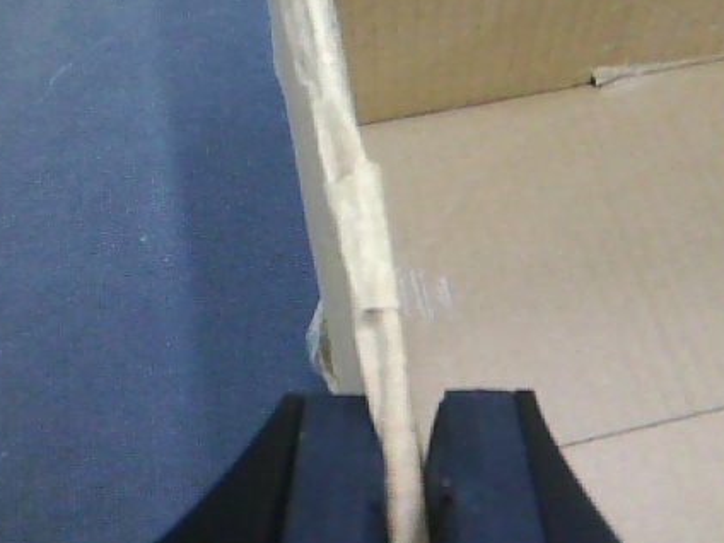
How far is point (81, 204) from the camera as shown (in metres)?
0.527

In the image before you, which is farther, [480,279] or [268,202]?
[268,202]

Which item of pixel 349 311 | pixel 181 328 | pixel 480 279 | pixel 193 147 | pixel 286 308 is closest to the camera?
pixel 349 311

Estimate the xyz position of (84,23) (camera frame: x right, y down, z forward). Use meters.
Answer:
(-0.201, -0.180, 0.610)

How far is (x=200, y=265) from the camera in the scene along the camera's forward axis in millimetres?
486

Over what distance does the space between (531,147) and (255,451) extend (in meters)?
0.274

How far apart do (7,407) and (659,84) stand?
365 mm

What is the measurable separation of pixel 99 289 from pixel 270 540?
441mm

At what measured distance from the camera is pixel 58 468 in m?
0.443

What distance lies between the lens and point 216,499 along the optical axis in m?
0.086

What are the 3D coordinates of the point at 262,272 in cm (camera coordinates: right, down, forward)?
(-5.3, 0.0, 44.9)

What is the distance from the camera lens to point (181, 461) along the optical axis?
44.4cm

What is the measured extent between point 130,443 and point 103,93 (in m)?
0.249

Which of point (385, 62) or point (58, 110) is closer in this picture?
point (385, 62)

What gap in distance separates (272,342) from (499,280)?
151 millimetres

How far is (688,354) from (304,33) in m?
0.238

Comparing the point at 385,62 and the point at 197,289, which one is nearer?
the point at 385,62

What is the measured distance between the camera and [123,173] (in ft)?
1.754

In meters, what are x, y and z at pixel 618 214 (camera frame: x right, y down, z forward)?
(0.102, -0.023, 0.331)

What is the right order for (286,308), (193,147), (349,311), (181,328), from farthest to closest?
(193,147)
(181,328)
(286,308)
(349,311)

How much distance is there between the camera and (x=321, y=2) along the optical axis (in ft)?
0.361

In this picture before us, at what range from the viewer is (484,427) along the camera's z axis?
9.6 cm

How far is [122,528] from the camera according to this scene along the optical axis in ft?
1.407
